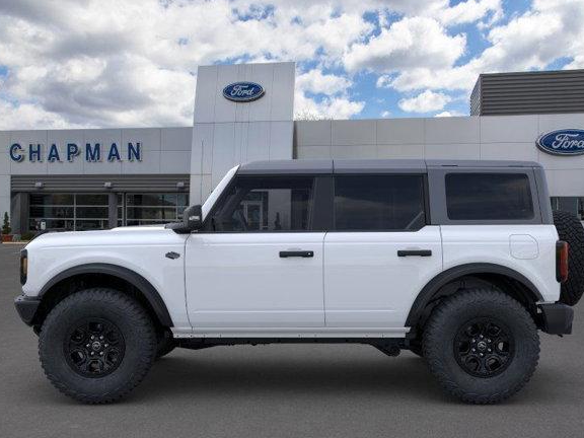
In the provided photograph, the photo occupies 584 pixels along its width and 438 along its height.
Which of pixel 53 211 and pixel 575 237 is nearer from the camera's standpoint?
pixel 575 237

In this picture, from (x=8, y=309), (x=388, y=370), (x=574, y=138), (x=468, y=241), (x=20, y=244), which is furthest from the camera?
(x=20, y=244)

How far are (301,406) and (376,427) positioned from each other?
0.74m

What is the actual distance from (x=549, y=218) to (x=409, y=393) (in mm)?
1883

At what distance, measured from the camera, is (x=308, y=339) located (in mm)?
4849

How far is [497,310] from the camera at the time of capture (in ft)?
15.3

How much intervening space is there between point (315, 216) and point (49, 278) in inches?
88.5

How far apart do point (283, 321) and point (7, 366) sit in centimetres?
315

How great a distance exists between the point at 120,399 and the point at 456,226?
310cm

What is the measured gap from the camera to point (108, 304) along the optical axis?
4.77 metres

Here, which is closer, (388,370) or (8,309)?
(388,370)

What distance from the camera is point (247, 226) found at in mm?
4886

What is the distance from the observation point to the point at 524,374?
15.3 ft

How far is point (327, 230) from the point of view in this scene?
15.9ft

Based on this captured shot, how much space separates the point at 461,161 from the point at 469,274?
976 millimetres

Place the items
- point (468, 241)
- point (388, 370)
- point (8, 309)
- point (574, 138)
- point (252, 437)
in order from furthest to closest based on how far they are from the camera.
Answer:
point (574, 138) > point (8, 309) > point (388, 370) > point (468, 241) > point (252, 437)

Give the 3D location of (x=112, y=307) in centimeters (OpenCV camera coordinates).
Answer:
(-145, 71, 476)

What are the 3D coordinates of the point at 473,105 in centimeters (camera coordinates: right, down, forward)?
(1379, -856, 4485)

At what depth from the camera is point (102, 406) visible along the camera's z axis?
4.77 metres

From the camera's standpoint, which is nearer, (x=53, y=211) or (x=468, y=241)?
(x=468, y=241)

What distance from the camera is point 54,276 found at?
16.0 ft

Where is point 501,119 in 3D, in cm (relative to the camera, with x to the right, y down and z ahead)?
(923, -440, 2606)

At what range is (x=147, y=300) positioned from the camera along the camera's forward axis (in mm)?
5095
